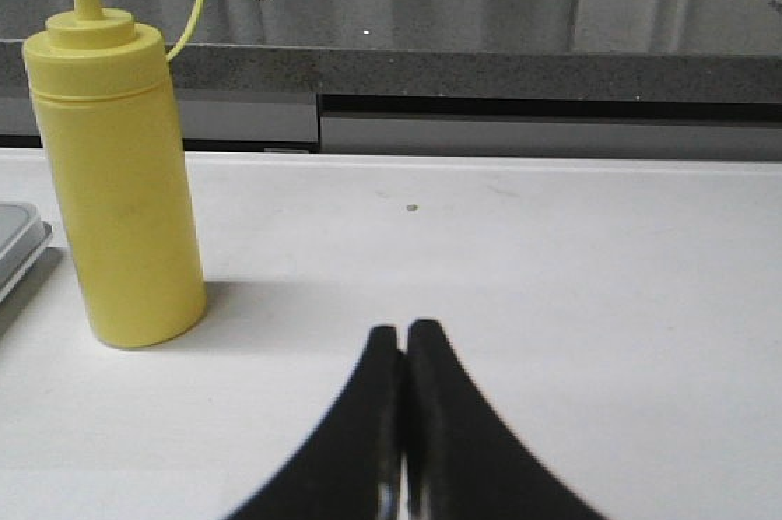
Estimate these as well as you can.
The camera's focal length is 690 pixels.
1. Gripper needs to go left or right to reach the bottle? Tell me briefly.
The bottle? left.
2. If I wanted my jaws lined up with the scale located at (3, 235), how far would I slide sideways? Tell me briefly.
For the scale: 0.239 meters to the left.
3. What's the approach-axis offset to the bottle from the fingertips? Tell me briefly.
Approx. 0.206 meters.
4. How far does the arm still need to advance before the fingertips are even with the scale? Tell me briefly.
Approximately 0.270 meters.
